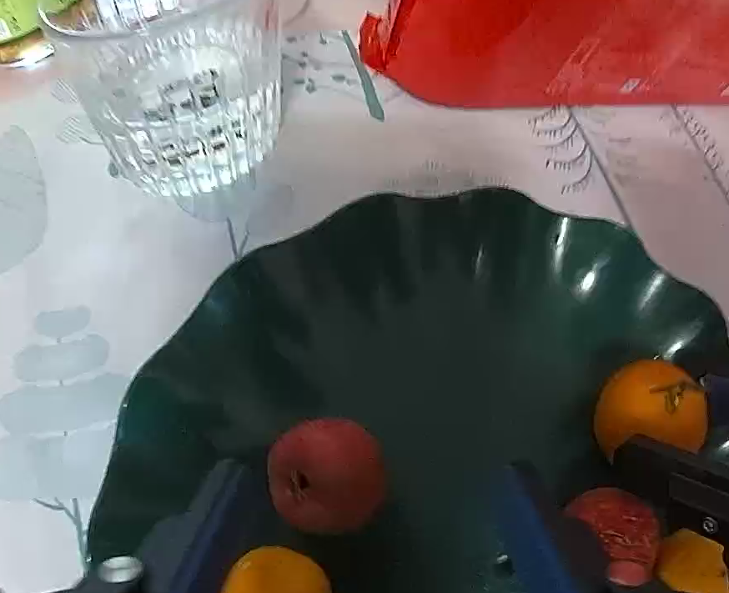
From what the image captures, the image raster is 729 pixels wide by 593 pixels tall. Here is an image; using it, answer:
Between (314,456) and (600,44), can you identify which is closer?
(314,456)

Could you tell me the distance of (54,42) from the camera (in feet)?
0.39

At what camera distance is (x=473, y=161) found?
8.36 inches

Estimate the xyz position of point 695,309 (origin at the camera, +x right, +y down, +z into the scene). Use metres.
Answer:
(0.124, 0.002, 0.164)

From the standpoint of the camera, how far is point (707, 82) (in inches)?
8.86

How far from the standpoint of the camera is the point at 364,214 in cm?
16.3

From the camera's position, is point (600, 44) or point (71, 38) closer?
point (71, 38)

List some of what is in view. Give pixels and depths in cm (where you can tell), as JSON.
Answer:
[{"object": "ribbed glass", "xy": [170, 60]}, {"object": "dark green scalloped plate", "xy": [454, 276], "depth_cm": 17.1}, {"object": "small red fruit", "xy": [324, 476], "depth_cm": 12.1}]

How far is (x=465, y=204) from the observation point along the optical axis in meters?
0.17

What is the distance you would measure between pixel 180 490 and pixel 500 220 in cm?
13.5

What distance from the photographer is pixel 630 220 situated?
210 millimetres

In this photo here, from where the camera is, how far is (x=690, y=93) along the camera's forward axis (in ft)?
0.78

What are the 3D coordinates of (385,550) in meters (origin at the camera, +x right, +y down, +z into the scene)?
(0.006, 0.076, 0.141)

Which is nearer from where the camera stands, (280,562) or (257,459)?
(280,562)

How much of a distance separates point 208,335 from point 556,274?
0.389 ft

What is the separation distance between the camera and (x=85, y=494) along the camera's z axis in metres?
0.14

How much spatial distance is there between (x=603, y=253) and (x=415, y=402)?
0.09 metres

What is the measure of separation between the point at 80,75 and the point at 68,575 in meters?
0.16
